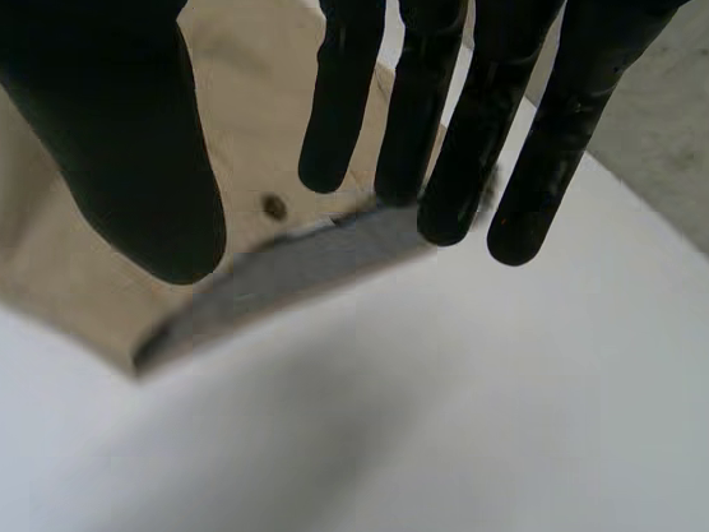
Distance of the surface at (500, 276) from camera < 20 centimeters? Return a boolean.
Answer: False
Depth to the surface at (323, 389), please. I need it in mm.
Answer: It's 280 millimeters away.
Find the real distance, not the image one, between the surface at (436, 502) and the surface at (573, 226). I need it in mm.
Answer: Straight line: 360 millimeters.
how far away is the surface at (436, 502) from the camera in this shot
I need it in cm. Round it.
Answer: Close to 27 centimeters.
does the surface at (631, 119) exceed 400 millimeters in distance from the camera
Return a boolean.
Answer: True
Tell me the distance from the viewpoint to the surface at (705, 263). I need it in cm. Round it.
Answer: Maybe 64 centimeters.
